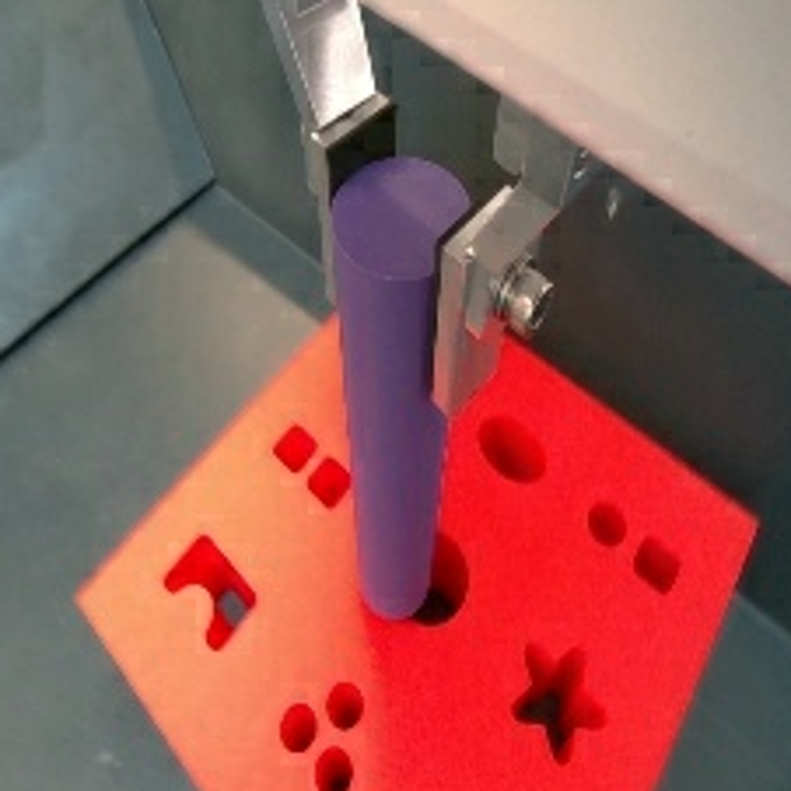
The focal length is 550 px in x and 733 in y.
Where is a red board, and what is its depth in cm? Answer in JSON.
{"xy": [292, 757], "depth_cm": 22.0}
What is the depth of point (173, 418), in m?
0.361
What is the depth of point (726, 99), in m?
0.062
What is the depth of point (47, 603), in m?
0.306
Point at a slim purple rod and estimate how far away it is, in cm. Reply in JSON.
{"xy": [390, 218], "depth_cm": 12.7}
